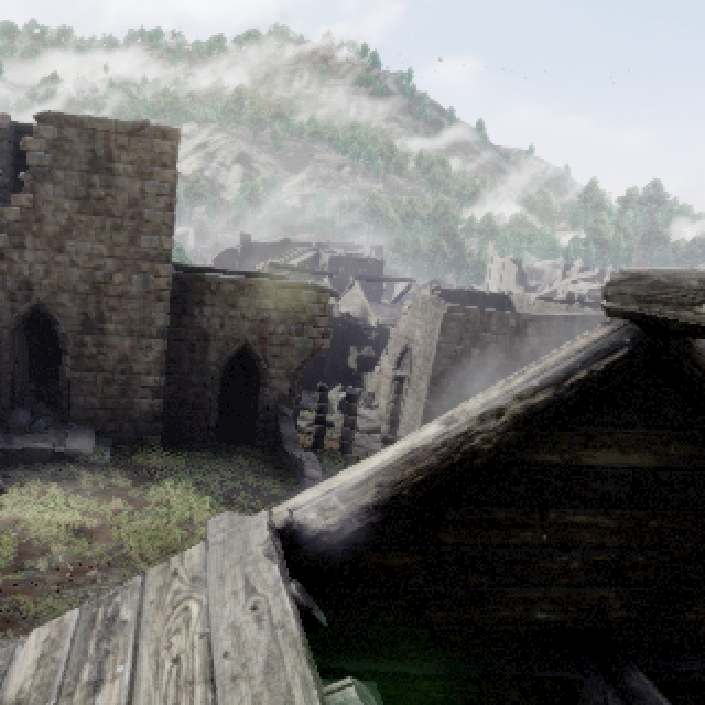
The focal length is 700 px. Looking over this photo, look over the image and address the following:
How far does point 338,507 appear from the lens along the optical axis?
4.49 meters

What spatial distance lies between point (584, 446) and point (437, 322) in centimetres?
2984

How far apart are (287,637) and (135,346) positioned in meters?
21.0

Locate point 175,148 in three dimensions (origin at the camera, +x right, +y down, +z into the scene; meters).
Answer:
(-5.59, -6.30, 21.95)

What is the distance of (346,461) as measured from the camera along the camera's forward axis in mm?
26083

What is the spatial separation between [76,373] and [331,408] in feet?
62.7

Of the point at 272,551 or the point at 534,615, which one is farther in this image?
the point at 534,615

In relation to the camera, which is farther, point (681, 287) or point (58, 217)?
point (58, 217)

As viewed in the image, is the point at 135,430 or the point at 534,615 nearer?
the point at 534,615

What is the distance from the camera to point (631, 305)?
4.98m

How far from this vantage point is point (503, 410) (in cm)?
471

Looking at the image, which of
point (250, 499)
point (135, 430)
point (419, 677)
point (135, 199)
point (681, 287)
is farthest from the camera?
point (135, 430)

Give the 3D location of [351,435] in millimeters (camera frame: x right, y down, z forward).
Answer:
(-113, 3258, 27168)

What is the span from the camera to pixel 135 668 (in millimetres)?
3493

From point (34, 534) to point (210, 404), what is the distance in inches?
416

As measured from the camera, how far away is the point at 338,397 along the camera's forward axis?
38.7 meters

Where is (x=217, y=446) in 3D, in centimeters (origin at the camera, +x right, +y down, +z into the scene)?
(-528, 366, 2672)

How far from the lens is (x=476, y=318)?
3545cm

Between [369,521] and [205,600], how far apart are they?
1.20m

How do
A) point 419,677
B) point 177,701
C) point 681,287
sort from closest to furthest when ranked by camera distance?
point 177,701, point 681,287, point 419,677

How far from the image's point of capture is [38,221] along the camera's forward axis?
21.2 metres

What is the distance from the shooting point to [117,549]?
14.7m

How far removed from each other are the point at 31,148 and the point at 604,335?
66.6 feet
